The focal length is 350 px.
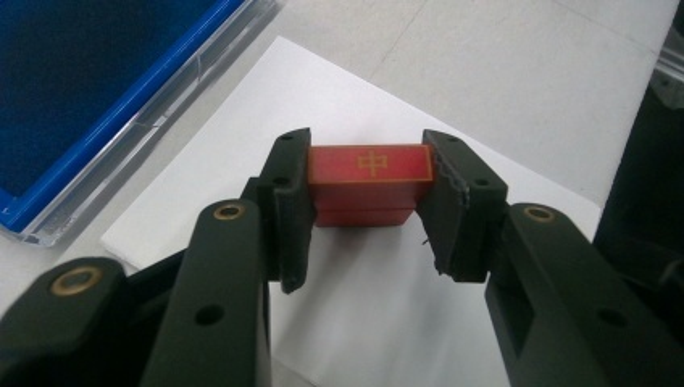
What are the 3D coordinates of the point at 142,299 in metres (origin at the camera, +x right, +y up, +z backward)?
(-0.037, -0.020, -0.065)

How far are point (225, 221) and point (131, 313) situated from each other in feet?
0.073

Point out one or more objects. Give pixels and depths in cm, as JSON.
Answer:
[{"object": "red stamp", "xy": [368, 184], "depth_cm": 8.0}]

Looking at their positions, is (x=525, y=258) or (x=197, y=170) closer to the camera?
(x=525, y=258)

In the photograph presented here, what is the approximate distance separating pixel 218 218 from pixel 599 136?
158 millimetres

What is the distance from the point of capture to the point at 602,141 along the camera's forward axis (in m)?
0.147

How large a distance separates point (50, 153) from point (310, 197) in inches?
3.70

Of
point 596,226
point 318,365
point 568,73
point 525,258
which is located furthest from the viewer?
point 568,73

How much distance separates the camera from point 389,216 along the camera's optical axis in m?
0.106

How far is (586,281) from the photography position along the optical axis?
56 millimetres

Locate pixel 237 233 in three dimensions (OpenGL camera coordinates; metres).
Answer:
(-0.020, -0.007, -0.067)

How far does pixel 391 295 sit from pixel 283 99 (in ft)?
0.285

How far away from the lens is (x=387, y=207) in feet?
0.316

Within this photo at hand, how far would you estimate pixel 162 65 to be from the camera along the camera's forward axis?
12.8 cm

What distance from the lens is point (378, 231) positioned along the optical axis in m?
0.127

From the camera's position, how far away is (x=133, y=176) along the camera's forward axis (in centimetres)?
12.9

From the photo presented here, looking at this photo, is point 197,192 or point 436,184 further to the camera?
point 197,192

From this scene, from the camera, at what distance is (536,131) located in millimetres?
146
